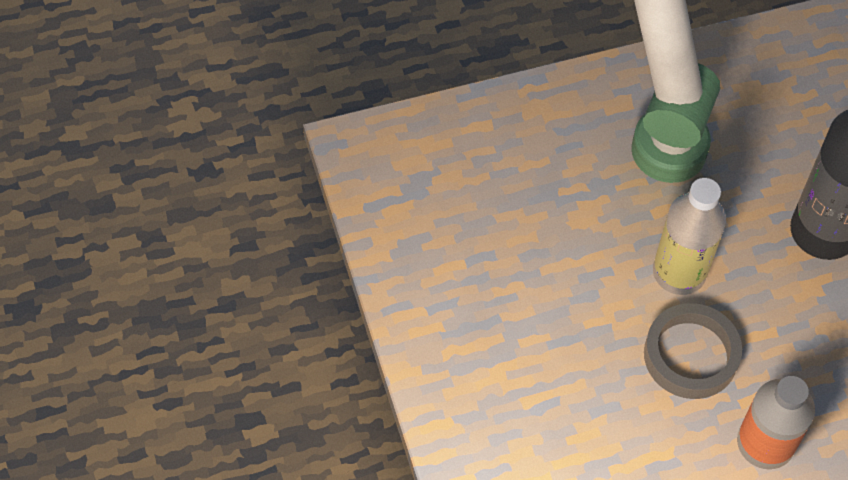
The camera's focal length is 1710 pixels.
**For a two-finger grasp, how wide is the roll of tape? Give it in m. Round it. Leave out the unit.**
0.1

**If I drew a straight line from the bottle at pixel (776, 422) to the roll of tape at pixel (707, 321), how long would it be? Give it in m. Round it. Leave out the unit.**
0.2

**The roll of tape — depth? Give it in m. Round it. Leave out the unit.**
1.8

